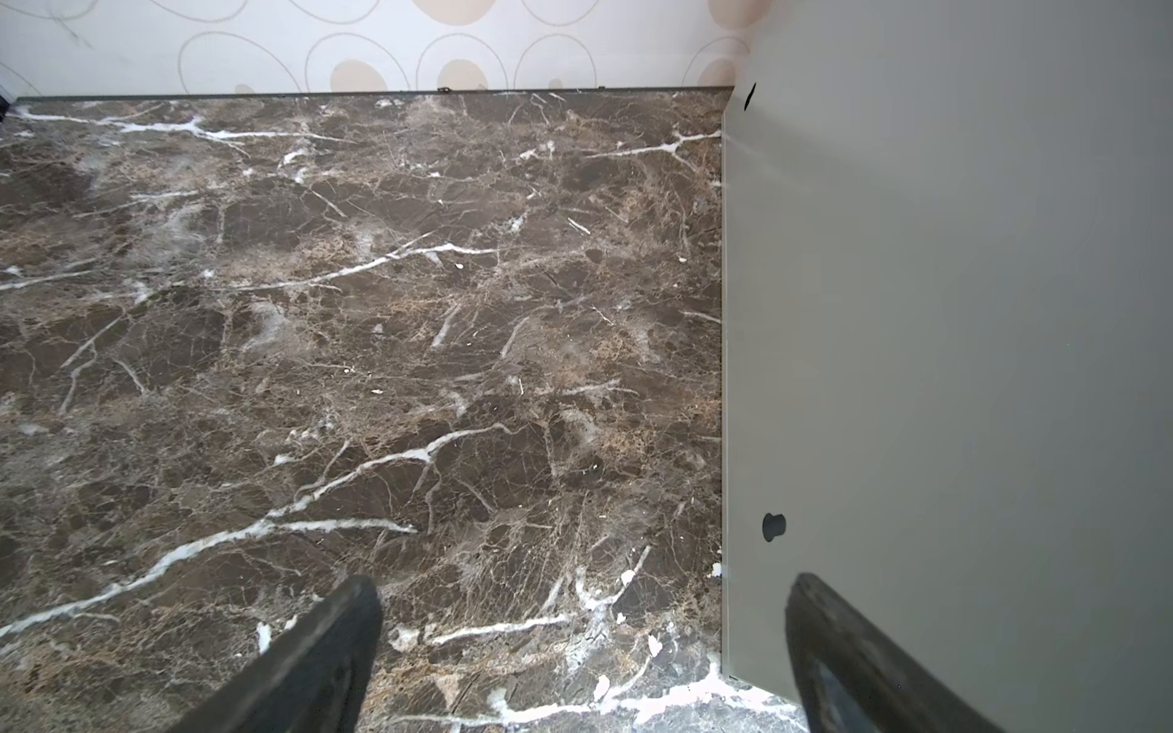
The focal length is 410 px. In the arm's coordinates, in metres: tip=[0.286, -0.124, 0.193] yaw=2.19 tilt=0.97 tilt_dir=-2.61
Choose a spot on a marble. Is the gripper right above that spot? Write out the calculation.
Marble: at (360, 322)
Going straight down, the gripper lands at: (537, 605)
Gap right in the picture ~ -0.145 m
Gap up in the picture ~ 0.182 m
Picture right, in the arm's axes = (cos(yaw), sin(yaw)) = (cos(2.19), sin(2.19)) = (-0.580, 0.814)
Picture up, in the arm's axes = (-sin(yaw), cos(yaw)) = (-0.814, -0.580)
Move = gap right * picture right + gap up * picture up = -0.145 * (-0.580, 0.814) + 0.182 * (-0.814, -0.580) = (-0.064, -0.224) m
New position = tip + move = (0.286, -0.124) + (-0.064, -0.224) = (0.222, -0.348) m
Distance to move = sqrt((-0.064)**2 + (-0.224)**2) = 0.233 m
Lined up (within 0.02 m)? 0.233 >= 0.02, so no
